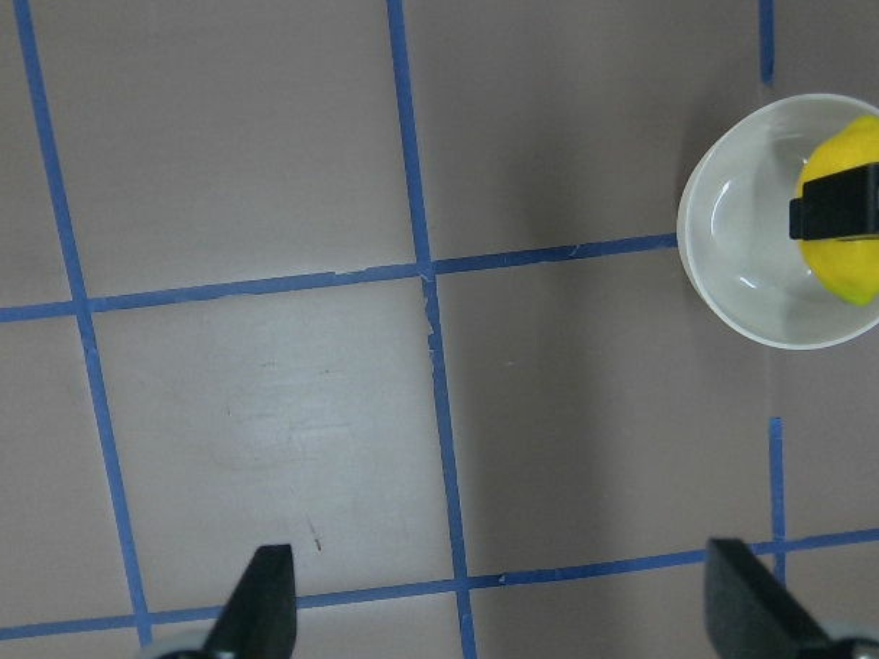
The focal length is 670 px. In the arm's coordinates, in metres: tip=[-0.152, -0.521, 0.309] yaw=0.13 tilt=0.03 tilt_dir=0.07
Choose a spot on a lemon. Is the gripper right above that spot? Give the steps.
Lemon: pixel (855, 269)
Spot straight below the gripper: (451, 345)
Error right in the image ~ 0.200 m
Error up in the image ~ 0.057 m
Image right, in the arm's axes = (cos(yaw), sin(yaw)) = (cos(0.13), sin(0.13)) = (0.992, 0.130)
Image up, in the arm's axes = (-sin(yaw), cos(yaw)) = (-0.130, 0.992)
Move = error right * image right + error up * image up = 0.200 * (0.992, 0.130) + 0.057 * (-0.130, 0.992) = (0.191, 0.083) m
Target = tip + move = (-0.152, -0.521) + (0.191, 0.083) = (0.039, -0.438) m
Length of the move = sqrt(0.191**2 + 0.083**2) = 0.208 m
Lined up (within 0.02 m)? 0.208 >= 0.02, so no
